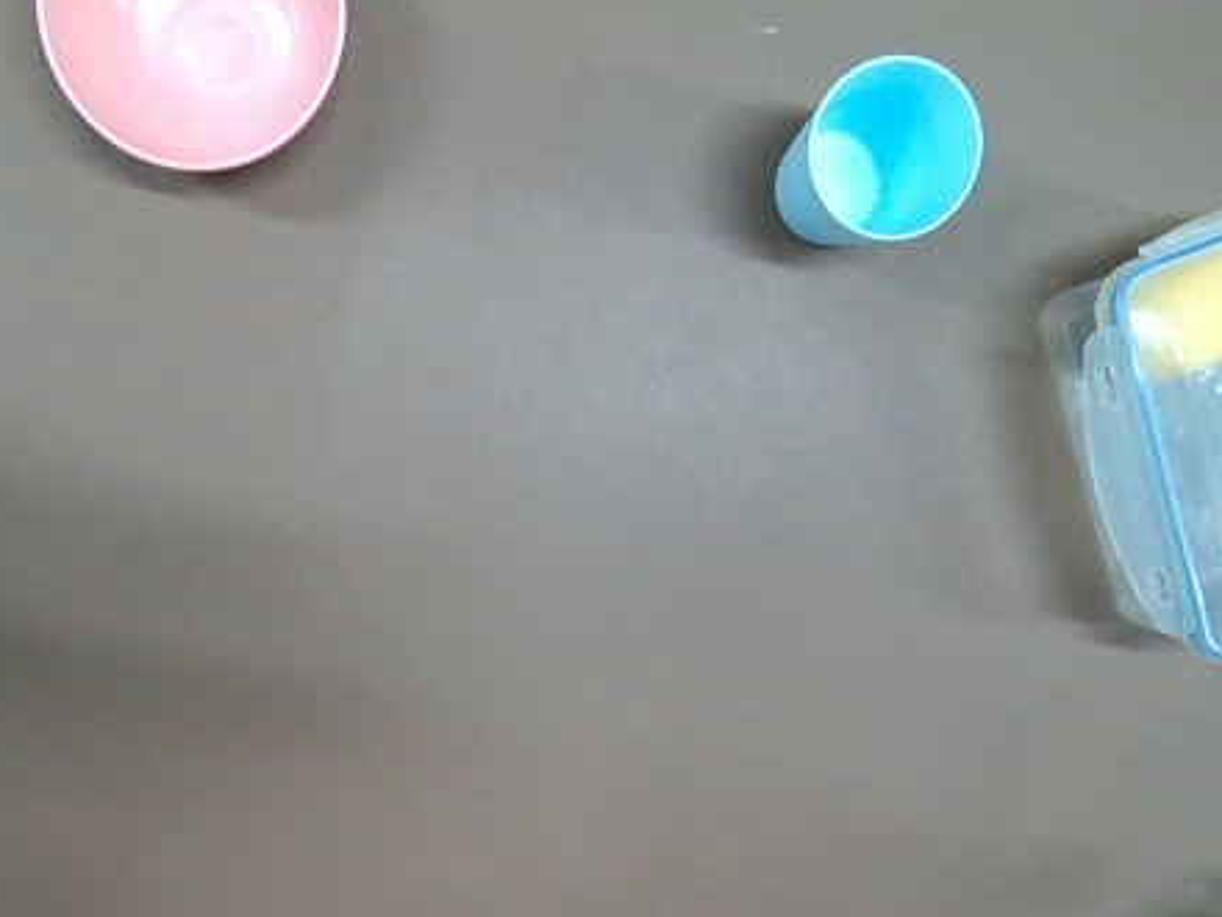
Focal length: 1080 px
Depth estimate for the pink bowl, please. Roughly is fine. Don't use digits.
Twenty inches

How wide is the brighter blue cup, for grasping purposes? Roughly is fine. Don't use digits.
Three inches

